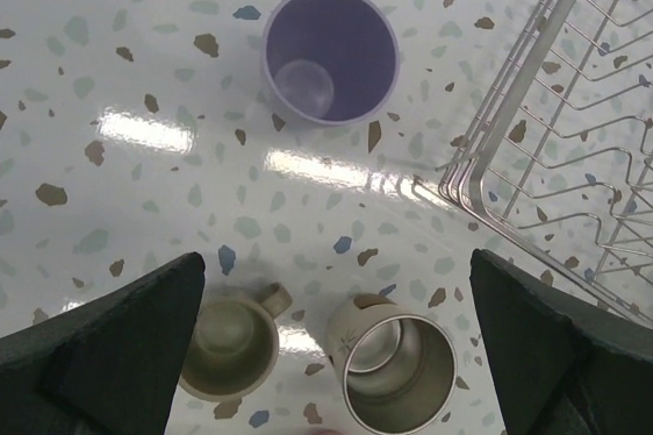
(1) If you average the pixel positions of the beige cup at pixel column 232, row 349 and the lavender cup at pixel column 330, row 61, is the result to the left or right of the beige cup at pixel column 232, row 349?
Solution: right
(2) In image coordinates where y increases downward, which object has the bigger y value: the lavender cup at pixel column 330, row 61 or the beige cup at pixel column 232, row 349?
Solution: the beige cup
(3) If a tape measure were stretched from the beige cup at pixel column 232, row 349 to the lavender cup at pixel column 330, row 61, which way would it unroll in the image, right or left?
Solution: right
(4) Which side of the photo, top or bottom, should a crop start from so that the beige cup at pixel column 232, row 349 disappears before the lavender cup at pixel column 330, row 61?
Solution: bottom
